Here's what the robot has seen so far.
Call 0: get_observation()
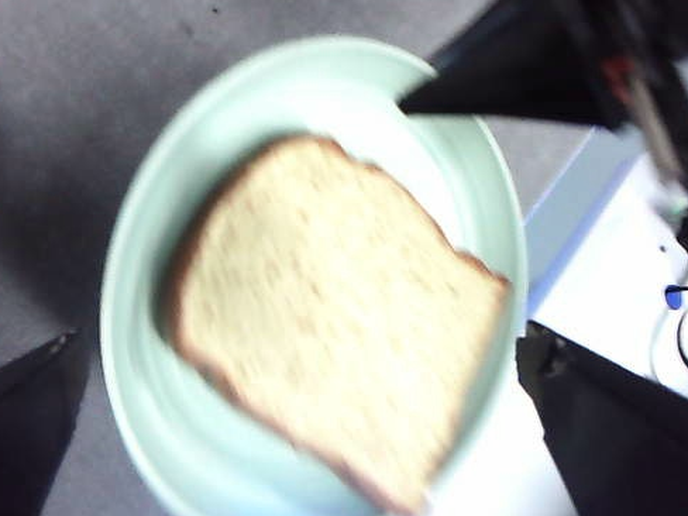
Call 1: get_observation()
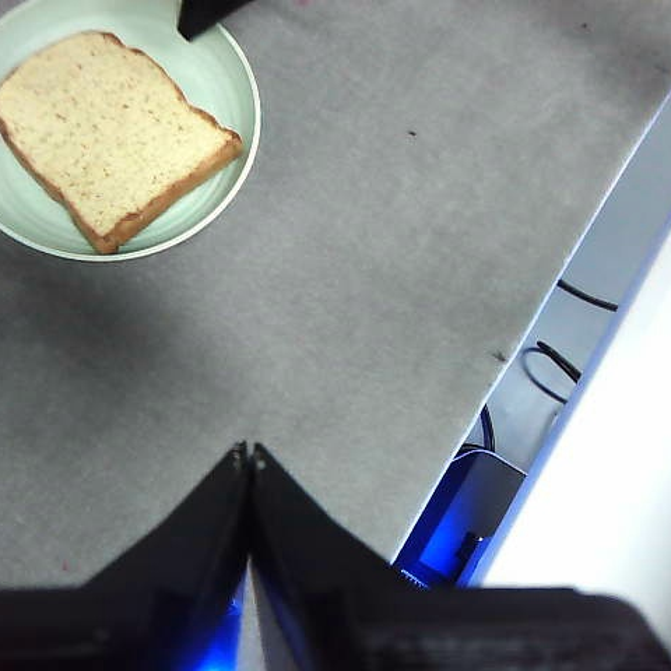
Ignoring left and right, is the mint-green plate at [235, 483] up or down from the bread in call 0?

down

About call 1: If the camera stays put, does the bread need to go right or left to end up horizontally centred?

right

